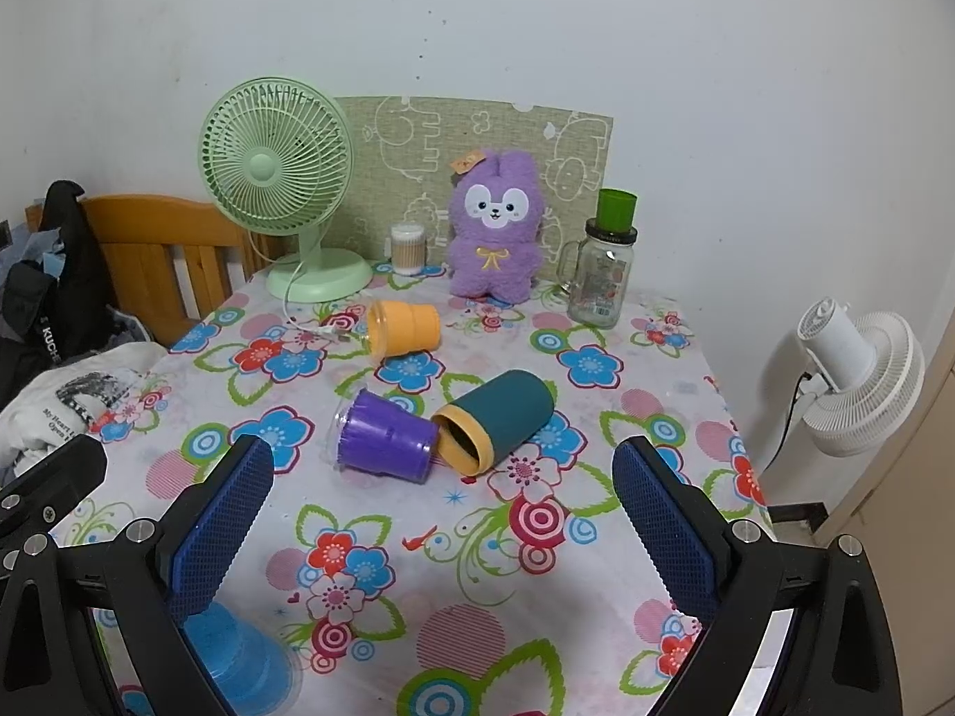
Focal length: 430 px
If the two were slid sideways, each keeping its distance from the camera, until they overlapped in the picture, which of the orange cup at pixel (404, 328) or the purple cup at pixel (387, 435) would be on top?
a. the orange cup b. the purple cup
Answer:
b
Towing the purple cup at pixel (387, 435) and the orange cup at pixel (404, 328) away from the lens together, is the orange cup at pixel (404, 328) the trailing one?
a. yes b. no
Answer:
b
